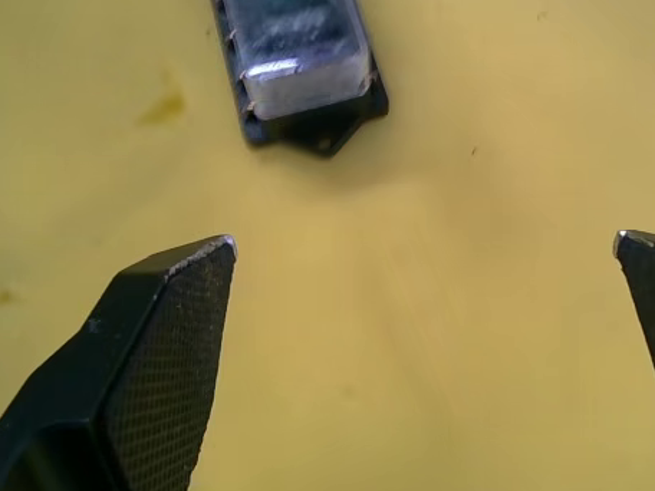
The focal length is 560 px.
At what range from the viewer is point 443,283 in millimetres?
185

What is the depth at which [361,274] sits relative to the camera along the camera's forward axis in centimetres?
18.8

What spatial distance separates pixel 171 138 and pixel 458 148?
102 mm

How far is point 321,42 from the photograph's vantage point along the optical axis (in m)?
0.176

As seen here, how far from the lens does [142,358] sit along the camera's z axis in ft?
0.224

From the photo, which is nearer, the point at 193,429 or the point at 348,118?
the point at 193,429

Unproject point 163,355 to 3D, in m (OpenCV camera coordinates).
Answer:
(-0.020, 0.013, 0.073)

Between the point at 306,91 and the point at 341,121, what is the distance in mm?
20

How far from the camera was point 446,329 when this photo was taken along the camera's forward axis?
180mm

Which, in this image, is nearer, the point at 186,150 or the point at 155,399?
the point at 155,399

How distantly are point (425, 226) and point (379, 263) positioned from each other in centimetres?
2.0

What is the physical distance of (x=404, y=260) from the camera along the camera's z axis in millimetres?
189

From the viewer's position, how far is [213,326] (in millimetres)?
96

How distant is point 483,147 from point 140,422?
159 millimetres

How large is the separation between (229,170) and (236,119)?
0.020m

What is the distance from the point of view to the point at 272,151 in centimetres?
20.3

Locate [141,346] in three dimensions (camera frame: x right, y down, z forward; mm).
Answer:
(-21, 11, 68)

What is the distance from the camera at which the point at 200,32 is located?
216 millimetres

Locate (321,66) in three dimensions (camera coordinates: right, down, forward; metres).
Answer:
(-0.002, -0.056, 0.175)

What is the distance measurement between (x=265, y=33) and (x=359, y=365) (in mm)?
108

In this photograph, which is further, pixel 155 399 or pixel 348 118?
pixel 348 118
